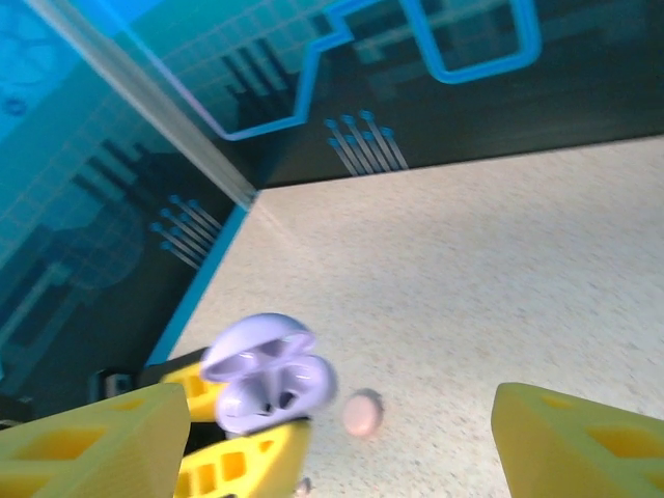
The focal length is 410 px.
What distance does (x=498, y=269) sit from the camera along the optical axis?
0.514 meters

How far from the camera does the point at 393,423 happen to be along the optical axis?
47.1 centimetres

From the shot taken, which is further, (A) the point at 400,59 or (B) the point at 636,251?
(A) the point at 400,59

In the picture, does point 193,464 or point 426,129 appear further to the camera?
point 426,129

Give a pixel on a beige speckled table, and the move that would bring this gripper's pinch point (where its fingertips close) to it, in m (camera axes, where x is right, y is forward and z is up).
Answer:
[466,280], offset (0.172, 0.437, -0.001)

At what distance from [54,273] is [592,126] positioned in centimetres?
85.7

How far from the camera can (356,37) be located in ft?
1.794

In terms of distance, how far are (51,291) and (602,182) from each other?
0.854m

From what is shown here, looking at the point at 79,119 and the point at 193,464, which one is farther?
the point at 79,119

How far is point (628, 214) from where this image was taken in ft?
1.531

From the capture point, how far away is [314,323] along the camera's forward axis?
62.5cm

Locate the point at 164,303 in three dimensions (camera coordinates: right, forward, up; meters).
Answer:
(-0.353, 0.845, -0.105)

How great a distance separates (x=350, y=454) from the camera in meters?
0.477

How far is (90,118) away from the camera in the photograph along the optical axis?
73.2 cm

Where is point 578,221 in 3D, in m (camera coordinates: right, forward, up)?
(0.300, 0.494, 0.039)

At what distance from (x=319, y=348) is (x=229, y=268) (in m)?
0.327

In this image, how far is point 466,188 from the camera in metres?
0.622

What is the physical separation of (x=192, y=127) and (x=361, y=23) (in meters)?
0.467
